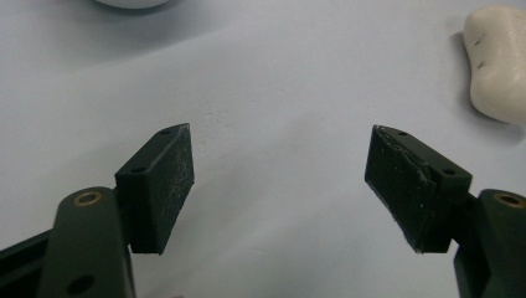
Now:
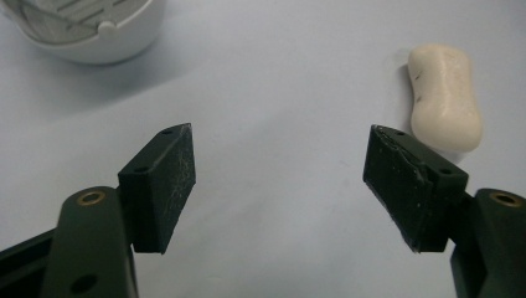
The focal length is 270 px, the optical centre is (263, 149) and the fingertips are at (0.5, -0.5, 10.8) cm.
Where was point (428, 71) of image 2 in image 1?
[492, 34]
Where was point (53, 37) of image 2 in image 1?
out of view
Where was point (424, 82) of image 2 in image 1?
[488, 46]
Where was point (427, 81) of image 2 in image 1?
[491, 45]
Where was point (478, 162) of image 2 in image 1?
out of view
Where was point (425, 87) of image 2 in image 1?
[489, 51]
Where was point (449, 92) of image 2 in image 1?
[521, 55]
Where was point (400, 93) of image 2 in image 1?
[454, 62]
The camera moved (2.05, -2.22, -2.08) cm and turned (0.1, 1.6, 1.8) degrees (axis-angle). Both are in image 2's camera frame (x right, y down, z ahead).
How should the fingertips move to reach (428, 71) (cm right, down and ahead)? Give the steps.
Same point in image 1: (492, 34)
Lens distortion: small
Corrected for the turn = (492, 34) rotated by (-0.1, -1.6, -1.8) degrees = (476, 30)
Disparity in x = 476 - 428 = 48 px
Pixels from centre = 476 - 263 = 213 px
Depth = (focal length * move right - pixels from centre * move ahead) / disparity = (270 * 2.05 - 213 * (-2.08)) / 48 = (553.5 - (-443.04)) / 48 = 996.54 / 48 = 20.8 cm
Right of the camera: about 12.9 cm
Down from the camera: about -6.1 cm
From the fingertips = (right, down, depth) - fingertips = (12.9, -6.1, 20.8) - (0.5, -0.5, 10.8) = (12.4, -5.6, 10.0) cm
Would closing now pinch that exact spot? no
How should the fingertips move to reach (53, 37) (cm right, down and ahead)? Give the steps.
Same point in image 1: out of view, so can't triangulate
Depth: about 14.2 cm
Right of the camera = (x - centre x) * depth / focal length = (53 - 263) * 14.2 / 270 = -11.0 cm
Down from the camera = (y - centre y) * depth / focal length = (37 - 149) * 14.2 / 270 = -5.9 cm
From the fingertips = (right, down, depth) - fingertips = (-11.0, -5.9, 14.2) - (0.5, -0.5, 10.8) = (-11.5, -5.4, 3.4) cm
Would closing now pinch that exact spot? no
